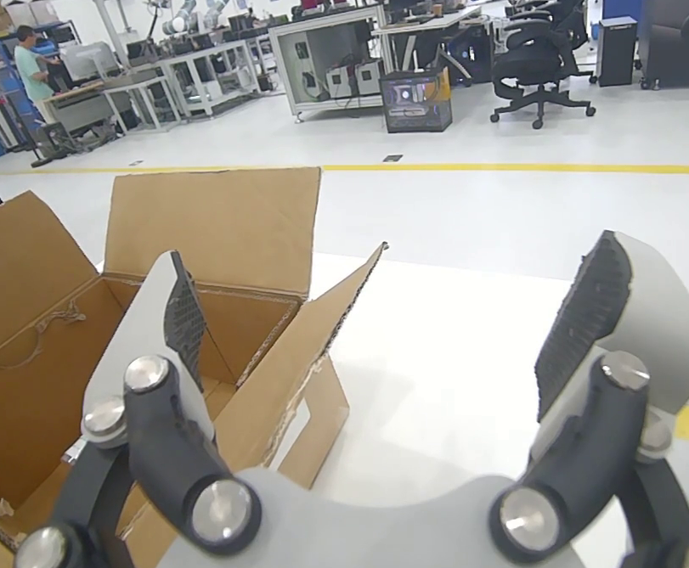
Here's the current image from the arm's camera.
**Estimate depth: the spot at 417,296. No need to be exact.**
2 ft

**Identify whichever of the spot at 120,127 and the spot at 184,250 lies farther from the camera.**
the spot at 120,127

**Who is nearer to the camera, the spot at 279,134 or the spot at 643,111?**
the spot at 643,111

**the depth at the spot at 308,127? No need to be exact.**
12 ft

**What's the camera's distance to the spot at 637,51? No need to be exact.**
10 ft

